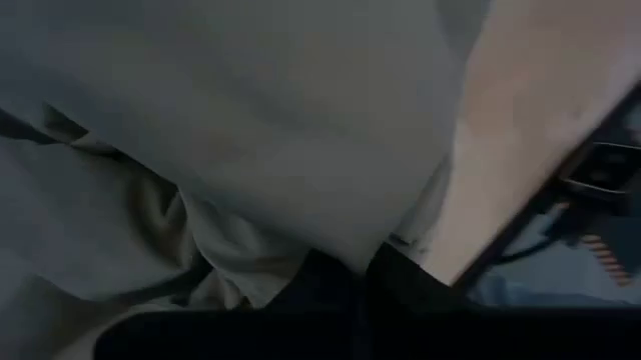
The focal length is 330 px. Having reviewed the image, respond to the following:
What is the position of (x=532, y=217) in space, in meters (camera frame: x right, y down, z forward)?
(0.171, 0.028, 0.263)

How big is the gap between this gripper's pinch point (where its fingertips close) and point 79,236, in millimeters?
94

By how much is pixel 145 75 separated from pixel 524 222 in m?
0.283

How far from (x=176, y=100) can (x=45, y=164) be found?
5.6 centimetres

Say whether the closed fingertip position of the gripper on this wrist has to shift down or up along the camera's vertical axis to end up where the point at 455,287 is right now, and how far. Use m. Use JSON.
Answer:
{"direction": "down", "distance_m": 0.065}

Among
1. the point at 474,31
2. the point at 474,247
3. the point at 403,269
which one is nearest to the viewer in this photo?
the point at 403,269

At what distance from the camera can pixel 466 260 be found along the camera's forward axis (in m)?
0.255

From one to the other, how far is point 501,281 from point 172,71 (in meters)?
0.285

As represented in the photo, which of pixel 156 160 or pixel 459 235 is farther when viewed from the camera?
pixel 459 235

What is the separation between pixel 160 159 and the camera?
0.096m

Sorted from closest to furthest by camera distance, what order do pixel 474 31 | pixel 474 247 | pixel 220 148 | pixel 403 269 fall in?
pixel 403 269, pixel 220 148, pixel 474 31, pixel 474 247

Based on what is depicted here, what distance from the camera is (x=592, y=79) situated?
0.256 m

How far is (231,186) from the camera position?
94mm

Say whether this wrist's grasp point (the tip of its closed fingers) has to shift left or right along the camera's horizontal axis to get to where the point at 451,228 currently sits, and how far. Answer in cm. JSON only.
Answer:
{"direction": "right", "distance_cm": 8.6}

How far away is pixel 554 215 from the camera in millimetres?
252

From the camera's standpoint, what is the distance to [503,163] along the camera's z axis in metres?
0.246

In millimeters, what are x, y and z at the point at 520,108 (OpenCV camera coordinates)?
(147, -56, 240)

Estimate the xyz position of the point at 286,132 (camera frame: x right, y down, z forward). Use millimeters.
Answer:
(-11, -15, 97)

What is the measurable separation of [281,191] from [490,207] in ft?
0.698

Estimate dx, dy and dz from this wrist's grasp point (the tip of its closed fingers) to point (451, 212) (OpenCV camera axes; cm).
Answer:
(8.5, 0.3, 13.1)

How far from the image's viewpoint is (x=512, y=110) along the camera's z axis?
0.238 meters

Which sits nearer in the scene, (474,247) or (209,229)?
(209,229)

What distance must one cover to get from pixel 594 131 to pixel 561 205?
7.5 cm

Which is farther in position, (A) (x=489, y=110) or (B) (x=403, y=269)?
(A) (x=489, y=110)

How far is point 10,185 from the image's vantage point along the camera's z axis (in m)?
0.104

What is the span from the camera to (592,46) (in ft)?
0.815
